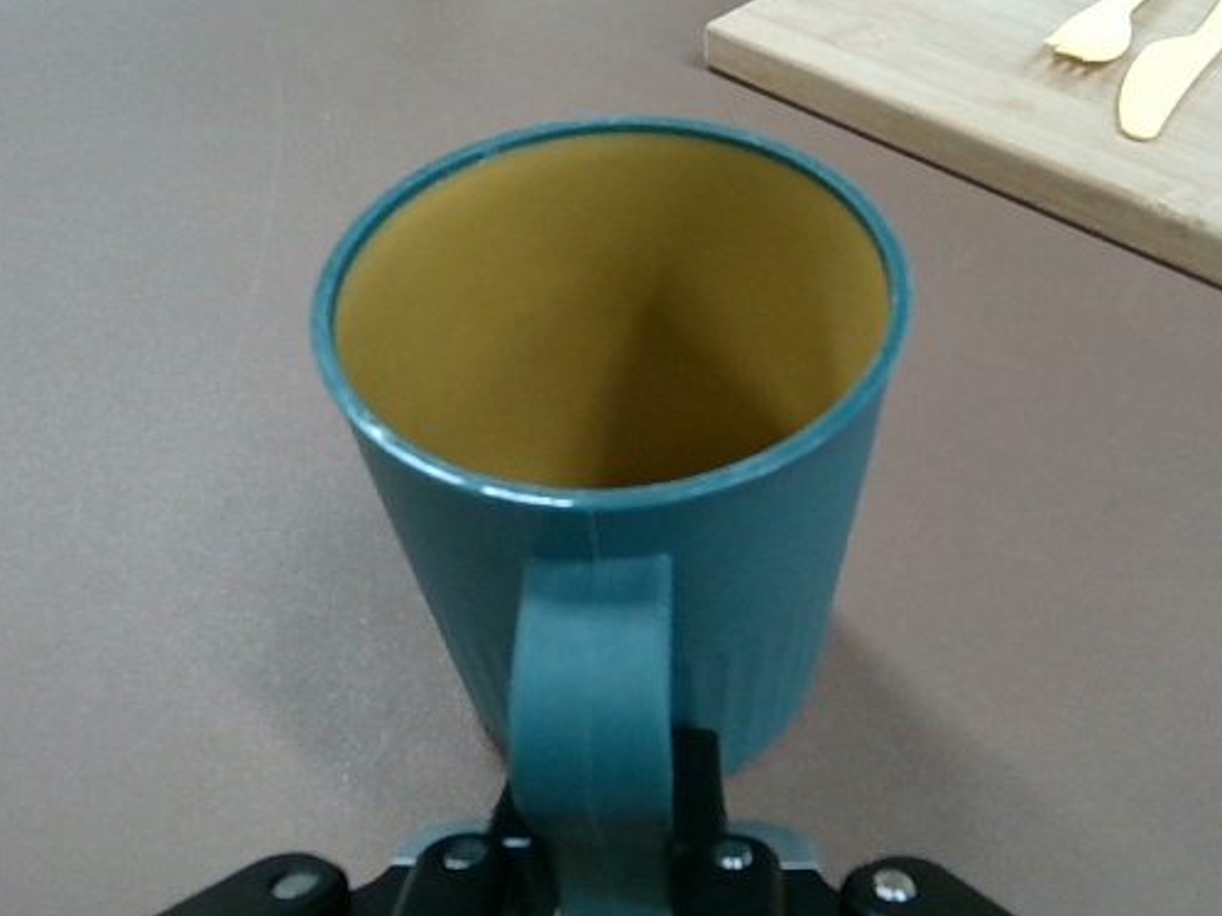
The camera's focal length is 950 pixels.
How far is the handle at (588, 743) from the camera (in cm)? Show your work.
Actual size ~ 1.8 cm
Edges: (510, 743), (669, 743)
Apparent size = 669 - 510 = 159 px
Distance = focal length * actual size / apparent size = 950 * 1.8 / 159 = 10.8 cm
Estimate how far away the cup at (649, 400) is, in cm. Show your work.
Actual size ~ 11.3 cm
Edges: (529, 128), (790, 719)
Apparent size = sqrt((790 - 529)**2 + (719 - 128)**2) = 646 px
Distance = focal length * actual size / apparent size = 950 * 11.3 / 646 = 16.6 cm
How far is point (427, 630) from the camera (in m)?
0.20
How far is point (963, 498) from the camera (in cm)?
23.1
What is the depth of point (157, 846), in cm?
17.4
